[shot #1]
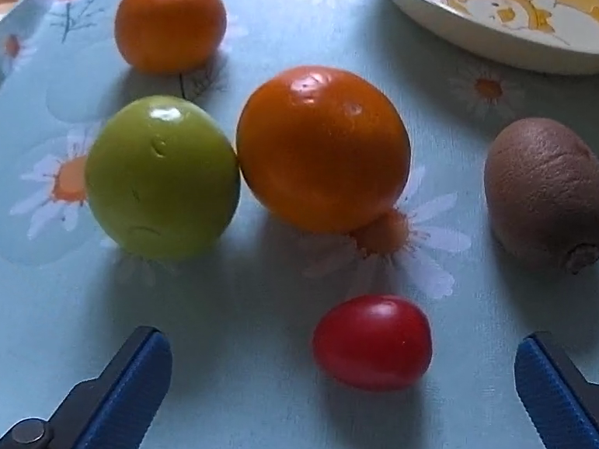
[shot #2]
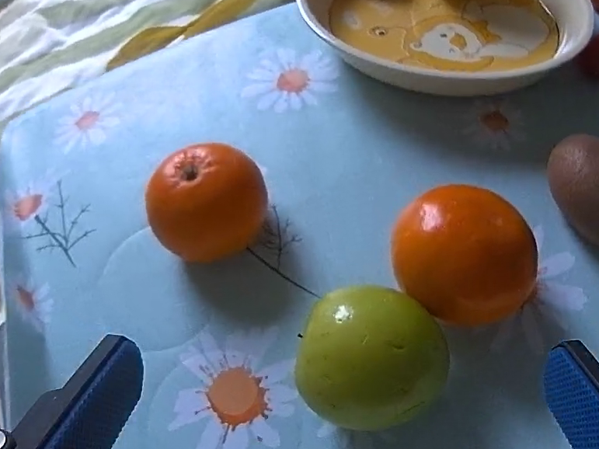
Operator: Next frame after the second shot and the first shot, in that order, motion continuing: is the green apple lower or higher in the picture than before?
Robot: higher
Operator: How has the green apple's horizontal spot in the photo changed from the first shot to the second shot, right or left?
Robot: right
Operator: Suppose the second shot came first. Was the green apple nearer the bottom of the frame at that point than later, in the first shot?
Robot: yes
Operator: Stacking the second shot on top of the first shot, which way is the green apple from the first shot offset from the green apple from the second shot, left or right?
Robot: left
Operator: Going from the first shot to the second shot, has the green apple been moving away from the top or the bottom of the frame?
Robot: the top
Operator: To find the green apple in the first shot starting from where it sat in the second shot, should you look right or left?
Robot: left
